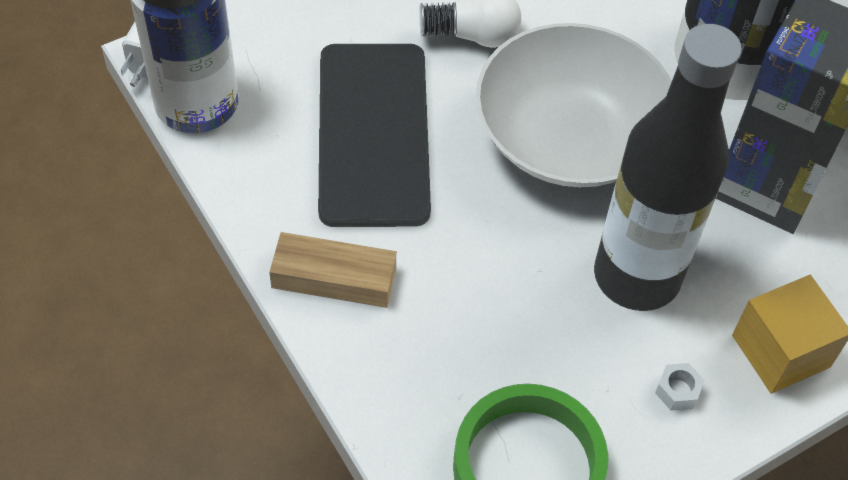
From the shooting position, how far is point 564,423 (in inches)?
32.55

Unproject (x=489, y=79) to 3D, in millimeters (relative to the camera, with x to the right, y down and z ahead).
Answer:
(46, -113, 933)

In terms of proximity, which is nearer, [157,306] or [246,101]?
[246,101]

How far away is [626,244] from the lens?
0.822 metres

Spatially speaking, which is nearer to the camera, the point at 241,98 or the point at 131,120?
the point at 241,98

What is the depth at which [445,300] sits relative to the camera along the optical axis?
0.874m

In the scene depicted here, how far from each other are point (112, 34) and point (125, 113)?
0.159 meters

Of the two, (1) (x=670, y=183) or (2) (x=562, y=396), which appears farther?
(2) (x=562, y=396)

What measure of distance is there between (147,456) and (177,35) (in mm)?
952

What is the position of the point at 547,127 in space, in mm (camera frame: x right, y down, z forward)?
(89, -81, 950)

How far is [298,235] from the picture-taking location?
874 millimetres

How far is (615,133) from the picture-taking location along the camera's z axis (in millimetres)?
948

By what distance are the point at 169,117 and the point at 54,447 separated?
89.0 centimetres

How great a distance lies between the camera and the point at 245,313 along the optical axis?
5.914 feet

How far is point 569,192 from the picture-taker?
3.033 feet

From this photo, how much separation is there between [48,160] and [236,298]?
368 millimetres

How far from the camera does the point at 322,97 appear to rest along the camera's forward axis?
0.952 meters

